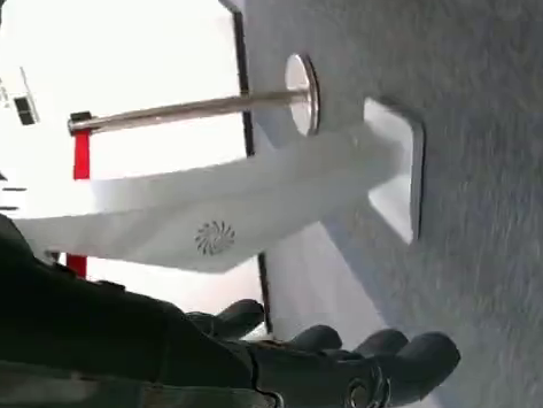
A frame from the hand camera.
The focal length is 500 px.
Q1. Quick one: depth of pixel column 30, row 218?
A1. Roughly 113.4cm from the viewpoint.

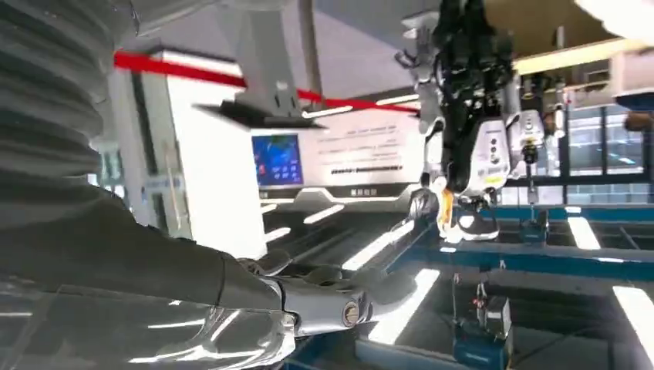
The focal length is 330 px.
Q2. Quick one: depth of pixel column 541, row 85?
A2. Roughly 372.8cm from the viewpoint.

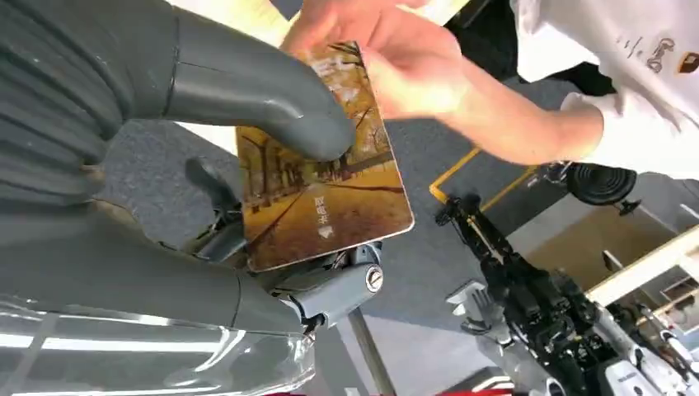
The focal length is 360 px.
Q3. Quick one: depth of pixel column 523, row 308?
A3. Roughly 165.0cm from the viewpoint.

